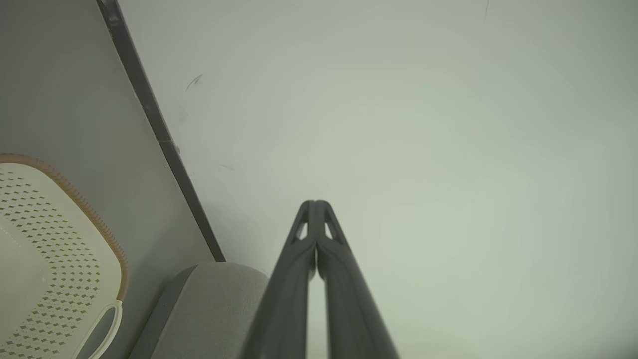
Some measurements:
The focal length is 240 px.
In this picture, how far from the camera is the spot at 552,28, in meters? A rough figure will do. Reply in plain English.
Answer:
It's 0.34m away.
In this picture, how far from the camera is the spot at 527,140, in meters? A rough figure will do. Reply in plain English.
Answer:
It's 0.41m away.
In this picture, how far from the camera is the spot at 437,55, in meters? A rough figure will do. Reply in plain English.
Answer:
It's 0.37m away.
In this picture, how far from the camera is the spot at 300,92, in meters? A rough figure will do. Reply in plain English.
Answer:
It's 0.42m away.
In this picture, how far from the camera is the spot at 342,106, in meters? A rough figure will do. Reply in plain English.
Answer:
It's 0.43m away.
